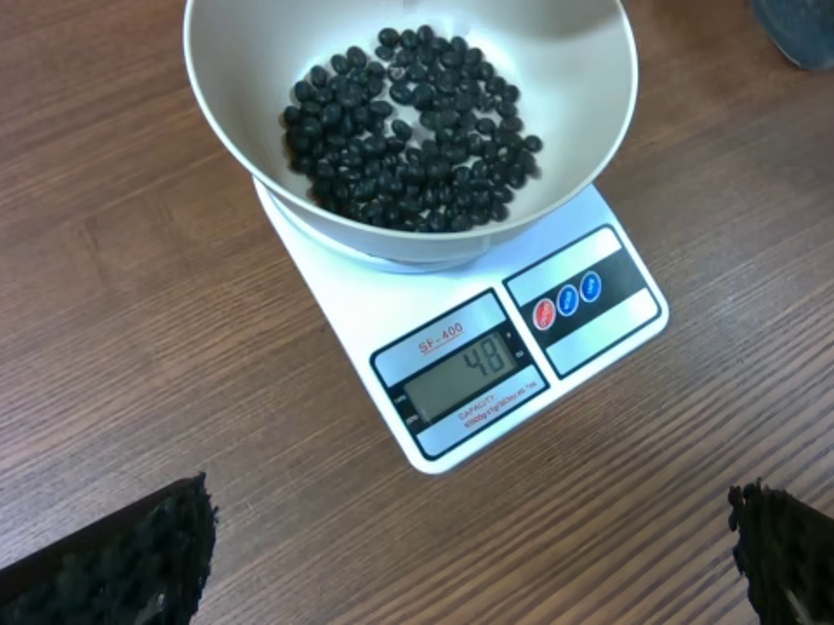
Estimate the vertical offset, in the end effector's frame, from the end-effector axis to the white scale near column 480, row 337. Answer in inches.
2.2 in down

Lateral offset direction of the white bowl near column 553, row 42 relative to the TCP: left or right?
Right

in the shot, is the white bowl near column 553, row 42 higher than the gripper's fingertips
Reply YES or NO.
YES

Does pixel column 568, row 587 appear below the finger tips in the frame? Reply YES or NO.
YES

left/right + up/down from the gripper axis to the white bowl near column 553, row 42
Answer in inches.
1.2 in right, then 2.8 in up

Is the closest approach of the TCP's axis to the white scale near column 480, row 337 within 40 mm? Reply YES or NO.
NO

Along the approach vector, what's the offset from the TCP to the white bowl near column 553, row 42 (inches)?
8.7 in

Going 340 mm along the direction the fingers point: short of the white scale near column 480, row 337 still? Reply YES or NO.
NO

